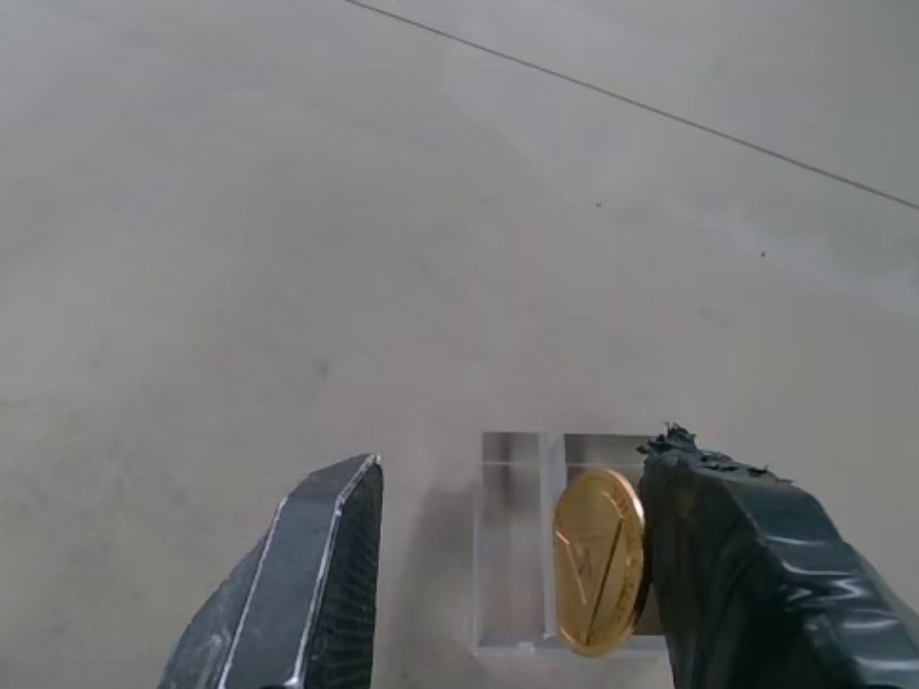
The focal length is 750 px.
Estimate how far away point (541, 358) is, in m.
0.14
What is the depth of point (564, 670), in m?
0.11
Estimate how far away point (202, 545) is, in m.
0.12
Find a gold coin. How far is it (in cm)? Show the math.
Pixel: (598, 512)
Edges: (599, 471), (599, 655)
Span in the image = 655 - 471 = 184 px
True span ≈ 2.4 cm
Distance from the camera = focal length · true span / span in the image = 750 · 2.4 / 184 = 9.8 cm
